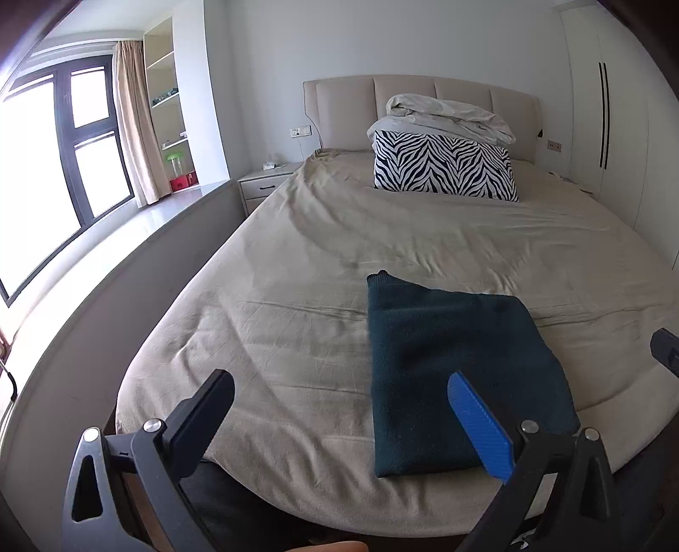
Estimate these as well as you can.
Q: dist the headboard at <348, 111> to the point at <138, 147>?
A: around 1.71 m
Q: Which sits in front relative to the camera, the point at <138, 147> or the point at <214, 276>?
A: the point at <214, 276>
Q: How far back from the lens is the headboard at <348, 111>?
A: around 1.52 m
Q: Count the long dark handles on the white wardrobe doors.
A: two
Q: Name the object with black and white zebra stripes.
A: a pillow
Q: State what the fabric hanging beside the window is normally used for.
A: blocking light and giving privacy
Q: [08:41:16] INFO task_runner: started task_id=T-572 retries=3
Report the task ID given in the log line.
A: T-572
Q: Camera-to-point at <532, 247> range?
A: around 0.54 m
